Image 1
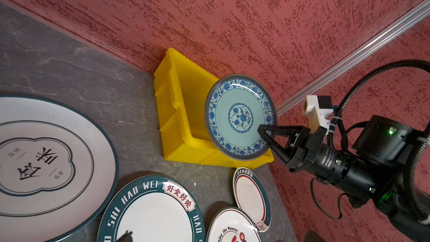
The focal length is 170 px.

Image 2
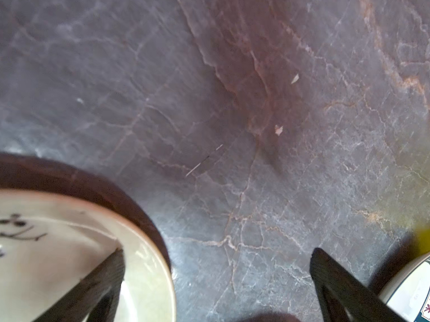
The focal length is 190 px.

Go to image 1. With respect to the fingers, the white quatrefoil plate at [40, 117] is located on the left.
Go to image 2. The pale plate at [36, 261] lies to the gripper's left.
